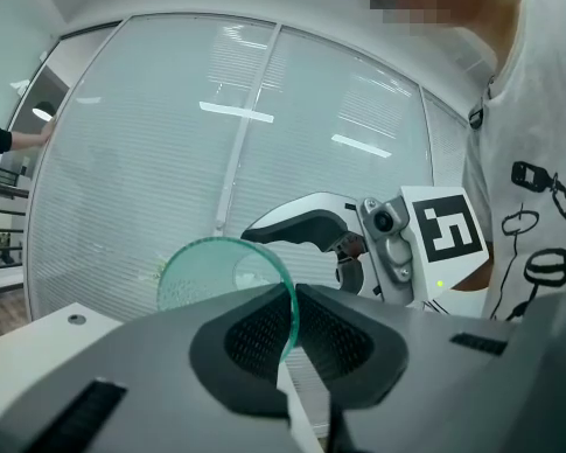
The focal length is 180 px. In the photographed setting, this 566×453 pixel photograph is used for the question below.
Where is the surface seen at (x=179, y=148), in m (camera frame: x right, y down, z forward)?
(-0.420, -0.298, 0.610)

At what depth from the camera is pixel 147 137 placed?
22.97 inches

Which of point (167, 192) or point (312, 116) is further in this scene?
point (312, 116)

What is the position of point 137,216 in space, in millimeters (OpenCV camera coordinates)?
(-567, -24, 585)

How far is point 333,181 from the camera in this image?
28.44 inches

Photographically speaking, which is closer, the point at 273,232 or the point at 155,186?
the point at 273,232

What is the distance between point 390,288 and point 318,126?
30.69 inches

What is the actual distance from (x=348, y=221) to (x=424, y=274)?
0.244 ft

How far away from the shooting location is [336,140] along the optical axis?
72.8 centimetres

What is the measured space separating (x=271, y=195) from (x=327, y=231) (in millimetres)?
530

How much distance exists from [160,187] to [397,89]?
57.52 inches

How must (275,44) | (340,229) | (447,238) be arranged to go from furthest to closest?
(275,44)
(340,229)
(447,238)

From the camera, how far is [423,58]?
2.879ft

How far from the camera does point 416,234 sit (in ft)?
0.36

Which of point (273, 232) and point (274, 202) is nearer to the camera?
point (273, 232)

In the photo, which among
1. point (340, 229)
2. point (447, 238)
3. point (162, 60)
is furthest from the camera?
point (162, 60)

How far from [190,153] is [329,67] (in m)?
0.87

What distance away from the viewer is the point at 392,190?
2.570 ft

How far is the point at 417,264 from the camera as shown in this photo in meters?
0.11

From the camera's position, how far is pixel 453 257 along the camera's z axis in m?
0.09

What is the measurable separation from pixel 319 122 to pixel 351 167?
26.3cm

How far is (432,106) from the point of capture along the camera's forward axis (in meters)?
0.89

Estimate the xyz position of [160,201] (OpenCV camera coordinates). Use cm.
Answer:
(-47.0, -8.5, 60.1)
